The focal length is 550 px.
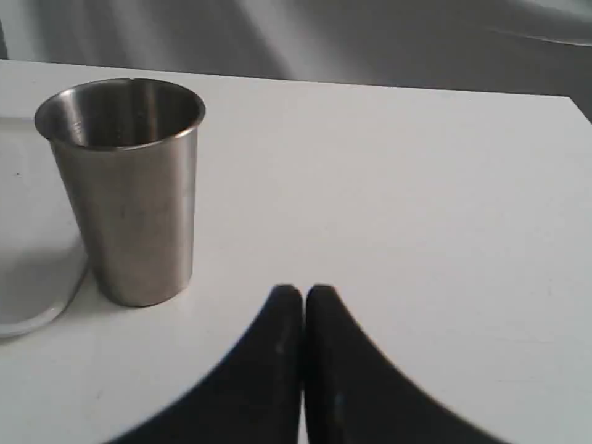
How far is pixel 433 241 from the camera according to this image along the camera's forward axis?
1.446 ft

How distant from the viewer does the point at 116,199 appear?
30.3cm

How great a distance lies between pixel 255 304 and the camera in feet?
1.20

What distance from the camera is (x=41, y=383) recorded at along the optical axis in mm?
301

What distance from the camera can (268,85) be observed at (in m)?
0.68

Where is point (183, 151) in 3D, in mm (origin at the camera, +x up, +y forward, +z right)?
(40, 310, -63)

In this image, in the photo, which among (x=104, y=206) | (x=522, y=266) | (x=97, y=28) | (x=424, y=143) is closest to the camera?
(x=104, y=206)

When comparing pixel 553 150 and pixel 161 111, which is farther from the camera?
pixel 553 150

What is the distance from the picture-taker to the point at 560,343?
0.36 meters

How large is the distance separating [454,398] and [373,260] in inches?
4.90

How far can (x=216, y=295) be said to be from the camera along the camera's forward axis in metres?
0.37

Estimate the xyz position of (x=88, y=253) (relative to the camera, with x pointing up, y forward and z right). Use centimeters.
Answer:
(-2.0, 34.4, -12.8)

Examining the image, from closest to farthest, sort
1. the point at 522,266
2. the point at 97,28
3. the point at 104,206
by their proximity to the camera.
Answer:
the point at 104,206 < the point at 522,266 < the point at 97,28

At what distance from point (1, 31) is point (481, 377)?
1.20 metres

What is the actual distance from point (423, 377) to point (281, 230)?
161mm

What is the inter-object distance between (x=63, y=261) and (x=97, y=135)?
0.09 meters

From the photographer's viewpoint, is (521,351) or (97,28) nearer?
(521,351)

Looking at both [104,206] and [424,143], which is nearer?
[104,206]

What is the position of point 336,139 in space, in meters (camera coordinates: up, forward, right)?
(0.086, 0.574, 0.042)

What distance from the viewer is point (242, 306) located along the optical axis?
0.36 m

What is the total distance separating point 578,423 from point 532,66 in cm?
107.5

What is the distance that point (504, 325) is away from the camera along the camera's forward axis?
0.37m

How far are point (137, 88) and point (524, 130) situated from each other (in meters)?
0.46
